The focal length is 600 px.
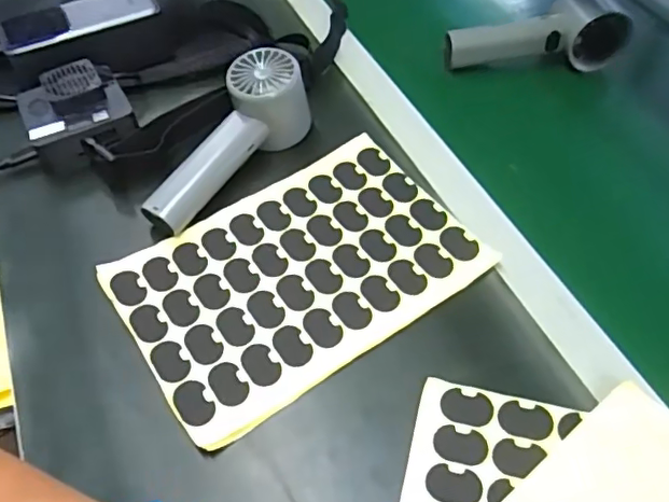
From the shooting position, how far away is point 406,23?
98.2 centimetres

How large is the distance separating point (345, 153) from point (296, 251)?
0.314ft

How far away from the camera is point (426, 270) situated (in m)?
0.399

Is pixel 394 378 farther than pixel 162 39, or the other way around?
pixel 162 39

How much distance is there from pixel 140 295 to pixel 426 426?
200mm

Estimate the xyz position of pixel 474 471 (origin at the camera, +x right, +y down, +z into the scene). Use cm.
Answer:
(7.4, 11.7, 32.0)

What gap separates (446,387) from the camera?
346 mm

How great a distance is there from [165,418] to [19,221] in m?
0.212

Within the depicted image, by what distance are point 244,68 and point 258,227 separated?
0.410 feet

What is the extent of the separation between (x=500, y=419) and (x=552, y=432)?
0.028 m

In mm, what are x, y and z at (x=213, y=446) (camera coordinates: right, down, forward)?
(-67, 108, 334)

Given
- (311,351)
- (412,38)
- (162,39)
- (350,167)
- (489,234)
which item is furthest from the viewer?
(412,38)

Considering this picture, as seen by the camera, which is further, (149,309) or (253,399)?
(149,309)

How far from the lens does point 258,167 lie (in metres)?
0.467

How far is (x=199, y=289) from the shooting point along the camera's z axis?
399 millimetres

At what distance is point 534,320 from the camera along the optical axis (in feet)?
1.235

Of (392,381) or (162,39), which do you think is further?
(162,39)

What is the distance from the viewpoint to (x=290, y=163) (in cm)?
46.8

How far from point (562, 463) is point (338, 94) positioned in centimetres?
34.2

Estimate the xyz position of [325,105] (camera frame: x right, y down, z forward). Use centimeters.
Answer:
(-0.7, -12.4, 51.5)

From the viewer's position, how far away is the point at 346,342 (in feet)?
1.211

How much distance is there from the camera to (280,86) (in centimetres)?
44.6

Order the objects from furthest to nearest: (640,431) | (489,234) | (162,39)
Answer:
1. (162,39)
2. (489,234)
3. (640,431)
